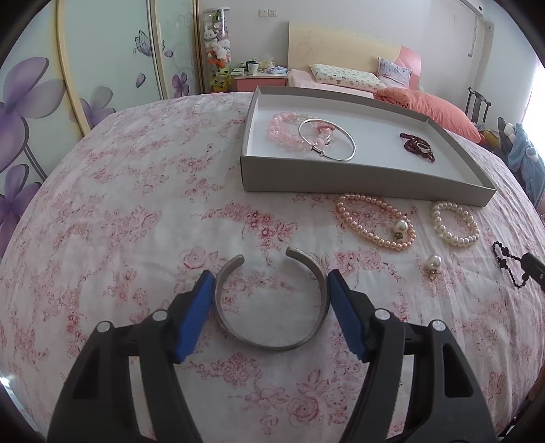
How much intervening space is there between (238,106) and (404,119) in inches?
11.53

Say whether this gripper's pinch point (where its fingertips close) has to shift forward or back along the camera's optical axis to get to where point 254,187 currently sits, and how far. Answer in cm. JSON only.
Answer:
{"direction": "forward", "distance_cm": 3.6}

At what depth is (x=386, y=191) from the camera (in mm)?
166

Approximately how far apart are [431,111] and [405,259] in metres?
1.258

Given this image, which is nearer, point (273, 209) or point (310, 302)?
point (310, 302)

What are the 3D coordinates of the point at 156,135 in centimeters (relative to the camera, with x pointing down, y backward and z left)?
(-12.2, -24.3, 16.1)

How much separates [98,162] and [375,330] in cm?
34.2

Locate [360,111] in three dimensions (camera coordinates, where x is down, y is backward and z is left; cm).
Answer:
(-18.3, -28.8, -14.7)

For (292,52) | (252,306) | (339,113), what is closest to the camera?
(252,306)

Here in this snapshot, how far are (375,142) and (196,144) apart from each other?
0.224 meters

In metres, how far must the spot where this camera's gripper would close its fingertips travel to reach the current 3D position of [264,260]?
0.011

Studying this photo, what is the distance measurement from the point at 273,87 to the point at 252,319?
0.308m

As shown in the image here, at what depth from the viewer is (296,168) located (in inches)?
5.89

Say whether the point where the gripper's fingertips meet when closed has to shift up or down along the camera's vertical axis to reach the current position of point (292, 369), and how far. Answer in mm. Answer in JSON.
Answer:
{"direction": "down", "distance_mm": 44}

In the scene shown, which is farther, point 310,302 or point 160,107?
point 160,107

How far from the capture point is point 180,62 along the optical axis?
3.961 ft

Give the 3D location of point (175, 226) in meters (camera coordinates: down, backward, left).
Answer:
(0.003, -0.148, 0.073)

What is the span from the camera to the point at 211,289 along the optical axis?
0.363 feet

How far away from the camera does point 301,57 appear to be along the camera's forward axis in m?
1.529

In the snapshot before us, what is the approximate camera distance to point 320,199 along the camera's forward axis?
6.63 inches

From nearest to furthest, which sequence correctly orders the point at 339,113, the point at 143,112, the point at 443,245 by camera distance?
the point at 443,245, the point at 339,113, the point at 143,112

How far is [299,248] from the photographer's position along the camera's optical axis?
14.0cm

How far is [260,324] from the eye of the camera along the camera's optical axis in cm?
10.8

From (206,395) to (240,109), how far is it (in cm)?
33.8

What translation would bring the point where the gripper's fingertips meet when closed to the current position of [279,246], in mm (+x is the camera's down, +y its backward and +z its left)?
(-18, -10, -5)

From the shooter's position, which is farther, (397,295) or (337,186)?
(337,186)

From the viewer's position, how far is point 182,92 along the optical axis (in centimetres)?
138.6
